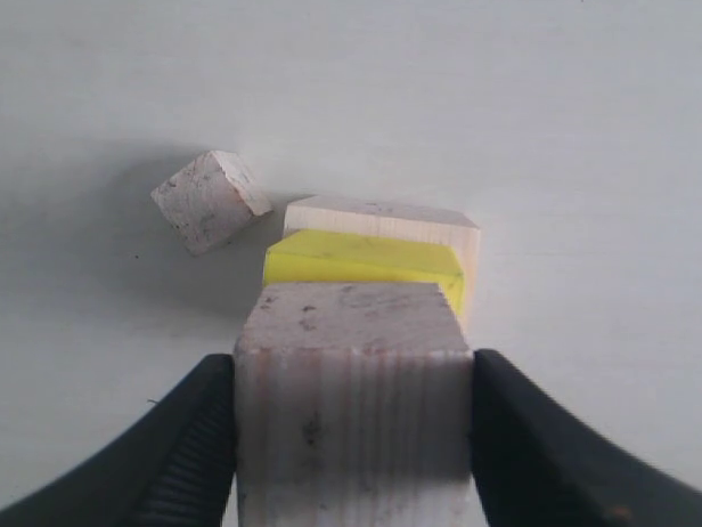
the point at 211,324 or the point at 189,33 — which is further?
the point at 211,324

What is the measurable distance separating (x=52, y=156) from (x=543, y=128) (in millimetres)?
274

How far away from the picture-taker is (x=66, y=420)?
356 millimetres

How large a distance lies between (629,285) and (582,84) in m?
0.104

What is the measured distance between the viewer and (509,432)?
9.0 centimetres

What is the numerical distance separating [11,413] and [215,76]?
24.8cm

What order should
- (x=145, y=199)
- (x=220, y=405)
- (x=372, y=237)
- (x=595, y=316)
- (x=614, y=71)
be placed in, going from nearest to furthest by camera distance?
(x=220, y=405) → (x=372, y=237) → (x=614, y=71) → (x=595, y=316) → (x=145, y=199)

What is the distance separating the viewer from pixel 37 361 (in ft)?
1.153

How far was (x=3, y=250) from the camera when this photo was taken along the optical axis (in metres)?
0.341

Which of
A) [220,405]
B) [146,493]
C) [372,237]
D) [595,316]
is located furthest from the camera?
[595,316]

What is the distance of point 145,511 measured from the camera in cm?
7.1

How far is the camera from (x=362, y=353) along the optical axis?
104 millimetres

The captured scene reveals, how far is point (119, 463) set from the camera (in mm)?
76

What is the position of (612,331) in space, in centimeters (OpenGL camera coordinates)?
(13.6, -3.5, -29.8)

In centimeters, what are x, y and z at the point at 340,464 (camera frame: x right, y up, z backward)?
(-0.1, -2.7, -7.7)

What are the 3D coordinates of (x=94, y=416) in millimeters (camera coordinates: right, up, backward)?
(-159, -94, -353)

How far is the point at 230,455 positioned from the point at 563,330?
0.235m

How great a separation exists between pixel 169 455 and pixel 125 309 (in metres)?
0.280

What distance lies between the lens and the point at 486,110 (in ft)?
0.941

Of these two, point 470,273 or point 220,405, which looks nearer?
point 220,405

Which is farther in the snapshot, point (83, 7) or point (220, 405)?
point (83, 7)

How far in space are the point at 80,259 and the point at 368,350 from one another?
28.4 cm

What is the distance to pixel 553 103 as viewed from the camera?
0.924 feet
